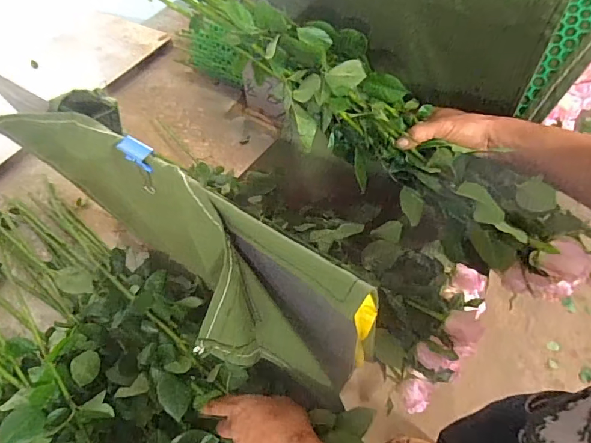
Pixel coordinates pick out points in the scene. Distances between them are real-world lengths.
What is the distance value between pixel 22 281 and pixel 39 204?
0.169m

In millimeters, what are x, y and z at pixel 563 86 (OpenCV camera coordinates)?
(343, -174, 599)

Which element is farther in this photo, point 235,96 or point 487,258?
point 235,96

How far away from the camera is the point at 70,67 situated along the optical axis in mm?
1095

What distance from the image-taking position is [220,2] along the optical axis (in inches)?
25.43

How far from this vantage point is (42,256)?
0.731 m

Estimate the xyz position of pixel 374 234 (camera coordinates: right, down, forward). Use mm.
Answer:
(125, 21, 707)

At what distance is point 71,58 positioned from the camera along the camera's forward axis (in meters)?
1.088

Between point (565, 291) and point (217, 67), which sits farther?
point (217, 67)

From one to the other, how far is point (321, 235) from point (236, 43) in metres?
0.324

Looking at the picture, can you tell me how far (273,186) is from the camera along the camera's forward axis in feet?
2.471

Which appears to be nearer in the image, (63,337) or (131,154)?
(131,154)

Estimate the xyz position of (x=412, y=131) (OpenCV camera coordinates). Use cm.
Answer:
(14.2, -11.1, 55.3)

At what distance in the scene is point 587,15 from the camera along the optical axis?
584mm

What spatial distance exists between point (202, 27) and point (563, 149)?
522 mm

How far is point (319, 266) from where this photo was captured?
0.301 m

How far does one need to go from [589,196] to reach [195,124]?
2.390 feet

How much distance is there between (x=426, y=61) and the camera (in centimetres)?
62.8

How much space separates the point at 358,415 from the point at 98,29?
1.151 meters

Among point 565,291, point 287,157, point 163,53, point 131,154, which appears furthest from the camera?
point 163,53

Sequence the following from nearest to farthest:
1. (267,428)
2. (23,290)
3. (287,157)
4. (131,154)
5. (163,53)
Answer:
(131,154) → (267,428) → (23,290) → (287,157) → (163,53)

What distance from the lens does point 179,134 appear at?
0.921 metres

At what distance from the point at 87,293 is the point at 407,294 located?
486mm
